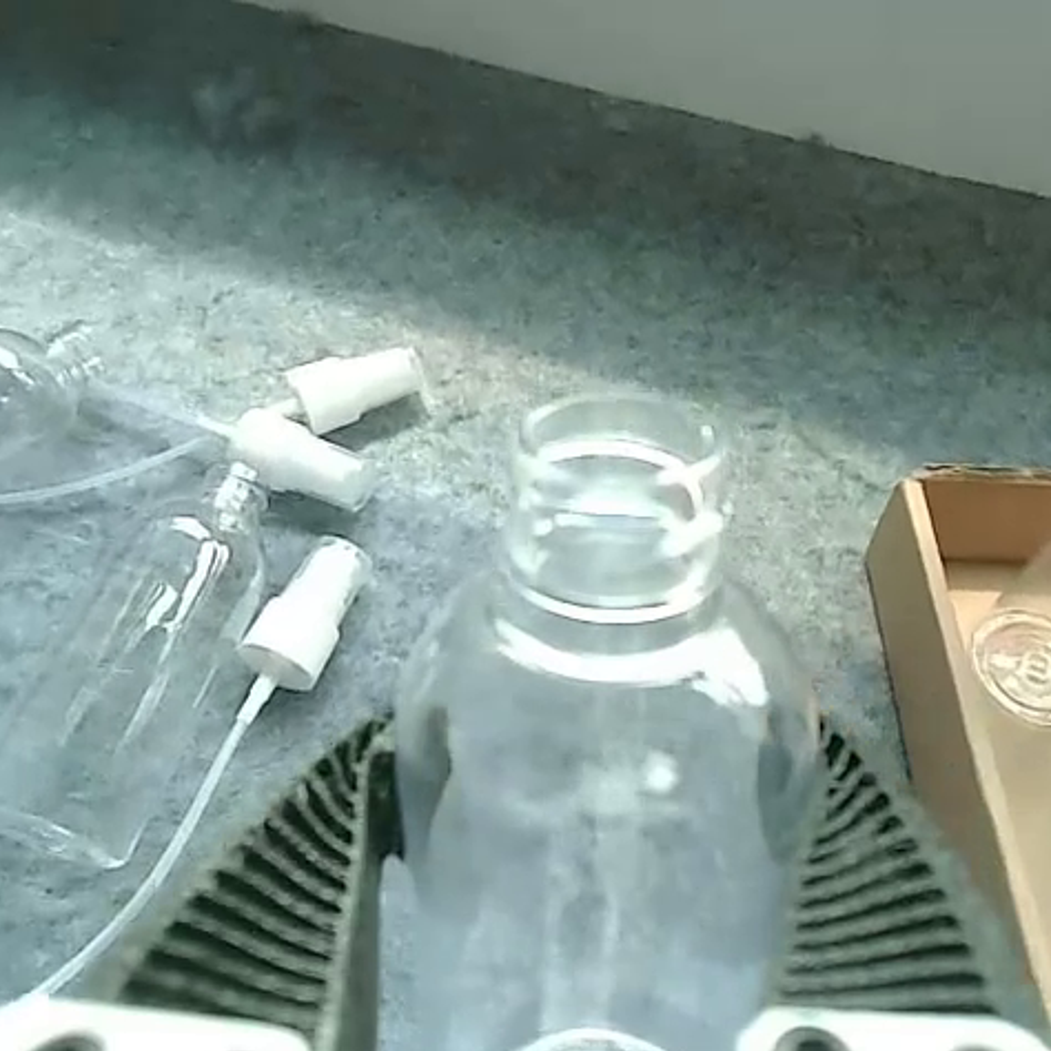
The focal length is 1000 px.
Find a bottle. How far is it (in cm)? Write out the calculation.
Position in the image: (613, 770)
Endpoints: (398, 739), (817, 723)
Apparent size = sqrt((817 - 398)^2 + (739 - 723)^2) = 419 px
True size ≈ 4.7 cm
Depth = focal length * true size / apparent size = 1000 * 4.7 / 419 = 11.2 cm
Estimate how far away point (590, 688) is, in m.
0.10
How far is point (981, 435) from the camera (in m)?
0.36
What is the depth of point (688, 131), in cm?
44.2
